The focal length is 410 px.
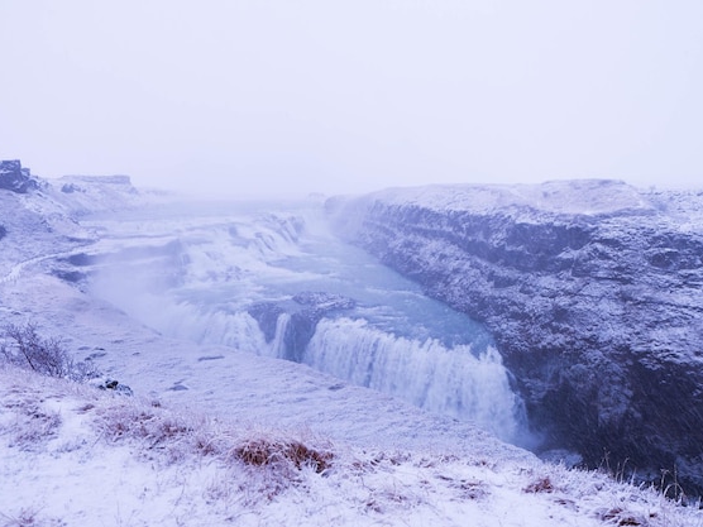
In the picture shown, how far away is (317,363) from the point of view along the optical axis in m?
25.7

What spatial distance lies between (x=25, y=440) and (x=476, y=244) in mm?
32977

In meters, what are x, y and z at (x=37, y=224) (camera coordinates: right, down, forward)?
(-31.46, -3.92, 42.00)

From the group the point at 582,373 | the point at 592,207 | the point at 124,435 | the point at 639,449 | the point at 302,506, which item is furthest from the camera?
the point at 592,207

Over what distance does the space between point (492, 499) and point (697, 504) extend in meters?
3.33

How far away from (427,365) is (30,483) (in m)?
19.7

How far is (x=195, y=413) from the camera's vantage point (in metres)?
7.09

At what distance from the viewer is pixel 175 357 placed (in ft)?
69.2

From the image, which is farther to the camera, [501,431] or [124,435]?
[501,431]

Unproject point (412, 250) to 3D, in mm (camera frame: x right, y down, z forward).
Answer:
(6310, -1291, 42438)

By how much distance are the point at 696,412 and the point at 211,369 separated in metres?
20.5

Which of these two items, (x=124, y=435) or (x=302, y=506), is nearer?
(x=302, y=506)

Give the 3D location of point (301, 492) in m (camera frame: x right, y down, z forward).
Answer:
(-0.58, 2.69, 4.87)

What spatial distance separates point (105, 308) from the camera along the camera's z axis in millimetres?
26543

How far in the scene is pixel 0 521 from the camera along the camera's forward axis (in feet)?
13.5

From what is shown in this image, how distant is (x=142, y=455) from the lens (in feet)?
18.1

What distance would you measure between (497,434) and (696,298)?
11019 mm

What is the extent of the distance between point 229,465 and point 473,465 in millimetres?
3629

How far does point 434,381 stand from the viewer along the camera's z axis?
22.1m

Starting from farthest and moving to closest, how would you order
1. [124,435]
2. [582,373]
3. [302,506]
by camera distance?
[582,373]
[124,435]
[302,506]

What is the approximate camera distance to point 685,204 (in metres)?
26.1

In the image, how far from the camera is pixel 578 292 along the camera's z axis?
923 inches

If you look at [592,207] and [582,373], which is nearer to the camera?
[582,373]
